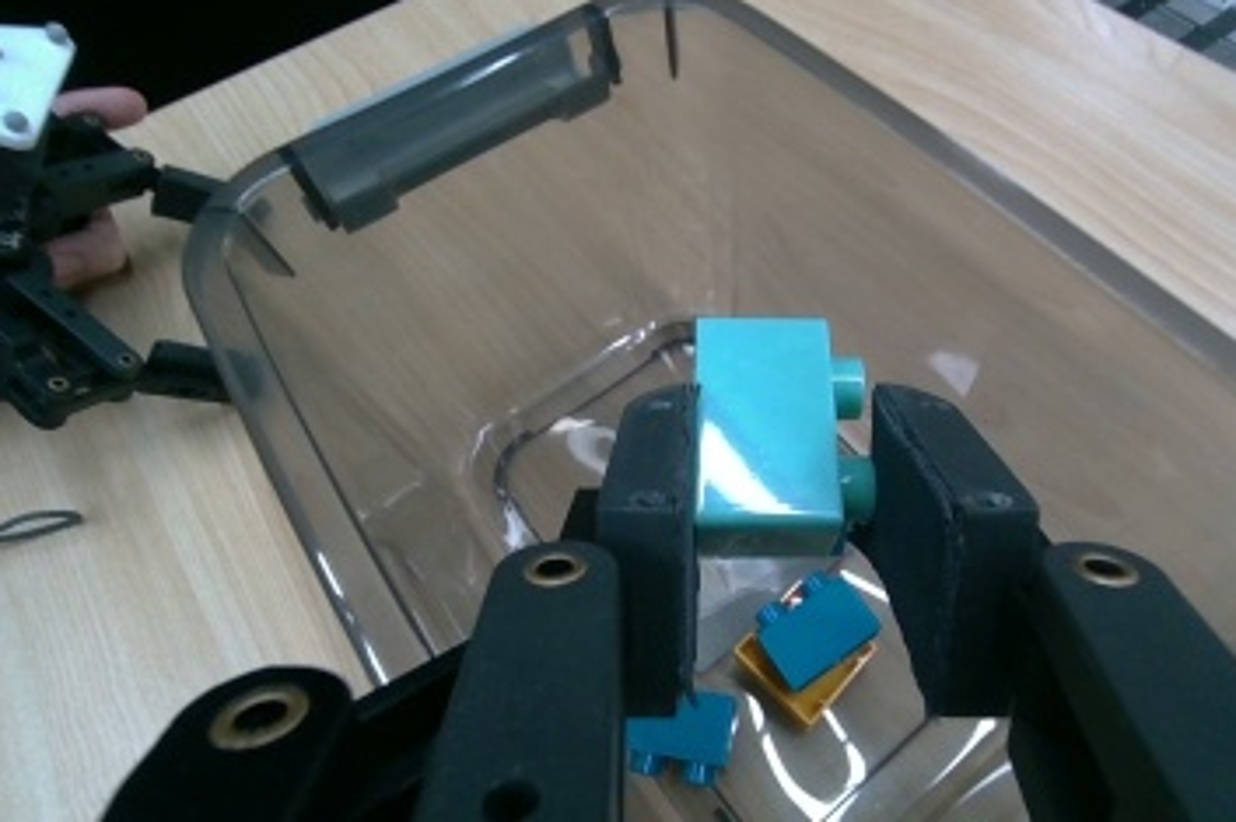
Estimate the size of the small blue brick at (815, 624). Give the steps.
Actual size: about 3.1 cm
Edge pixels: (772, 656), (857, 595)
Size in pixels = sqrt((857 - 772)^2 + (656 - 595)^2) = 105 px
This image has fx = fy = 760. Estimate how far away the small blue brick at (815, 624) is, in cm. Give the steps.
Distance from the camera = focal length * actual size / size in pixels = 760 * 3.1 / 105 = 22.4 cm
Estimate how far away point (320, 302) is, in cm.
21.0
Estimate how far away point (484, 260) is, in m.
0.250
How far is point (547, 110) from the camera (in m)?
0.229
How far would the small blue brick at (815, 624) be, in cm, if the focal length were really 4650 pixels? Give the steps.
Distance from the camera = focal length * actual size / size in pixels = 4650 * 3.1 / 105 = 137.3 cm
